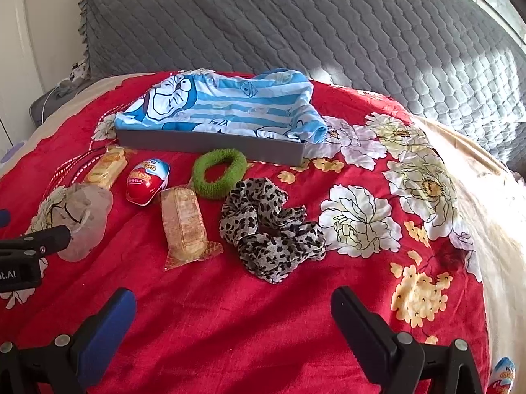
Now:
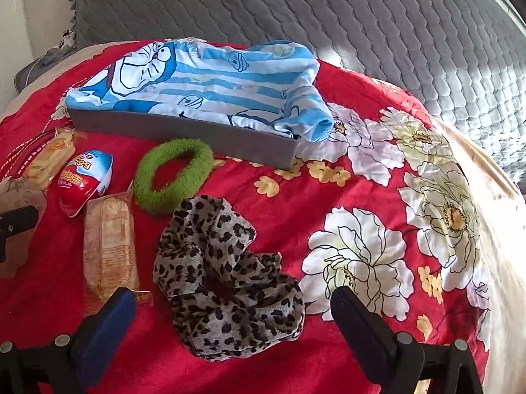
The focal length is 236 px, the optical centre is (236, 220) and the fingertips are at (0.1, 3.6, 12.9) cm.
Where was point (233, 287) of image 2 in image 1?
[279, 227]
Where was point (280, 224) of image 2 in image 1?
[300, 199]
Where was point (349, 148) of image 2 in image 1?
[341, 147]
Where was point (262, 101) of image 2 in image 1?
[273, 119]
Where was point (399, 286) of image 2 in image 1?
[389, 232]
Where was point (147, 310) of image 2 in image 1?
[215, 258]
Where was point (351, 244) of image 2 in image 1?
[350, 209]
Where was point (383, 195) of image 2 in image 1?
[370, 176]
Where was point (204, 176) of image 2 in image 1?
[243, 172]
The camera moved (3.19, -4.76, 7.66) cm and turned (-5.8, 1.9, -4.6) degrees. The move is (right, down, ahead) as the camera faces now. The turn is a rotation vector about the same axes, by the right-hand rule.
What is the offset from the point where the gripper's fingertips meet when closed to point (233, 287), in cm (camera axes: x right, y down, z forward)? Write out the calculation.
Match in image 1: (279, 227)
Lens distortion: small
Without the rotation = (279, 227) rotated by (5.8, -1.9, 4.6) degrees = (271, 206)
Parallax in y = 206 - 287 = -81 px
Pixels from centre = 206 - 220 = -14 px
Depth = (focal length · move down - pixels from centre · move ahead) / parallax = (236 · (-4.76) - (-14) · 7.66) / (-81) = (-1123.36 - (-107.24)) / (-81) = -1016.12 / (-81) = 12.5 cm
Right of the camera ≈ -0.2 cm
Down from the camera ≈ 3.7 cm
From the fingertips = (right, down, depth) - fingertips = (-0.2, 3.7, 12.5) - (0.1, 3.6, 12.9) = (-0.3, 0.1, -0.4) cm
Between the fingers? yes
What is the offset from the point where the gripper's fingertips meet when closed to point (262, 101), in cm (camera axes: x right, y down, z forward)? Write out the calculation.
Match in image 1: (273, 119)
Lens distortion: too large to triangulate
Depth ≈ 27.9 cm
Right of the camera ≈ 3.4 cm
Down from the camera ≈ -15.6 cm
From the fingertips = (right, down, depth) - fingertips = (3.4, -15.6, 27.9) - (0.1, 3.6, 12.9) = (3.3, -19.2, 15.0) cm
Between the fingers? no
